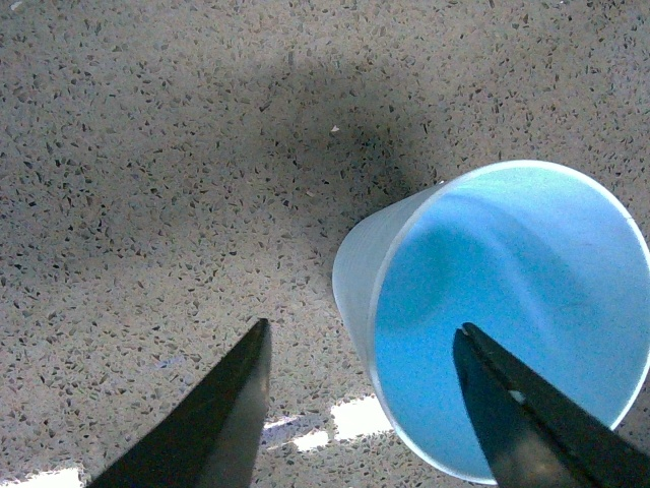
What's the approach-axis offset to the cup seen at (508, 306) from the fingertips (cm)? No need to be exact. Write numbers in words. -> Four centimetres.
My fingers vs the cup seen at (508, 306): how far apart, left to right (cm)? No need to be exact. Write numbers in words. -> Six centimetres right.
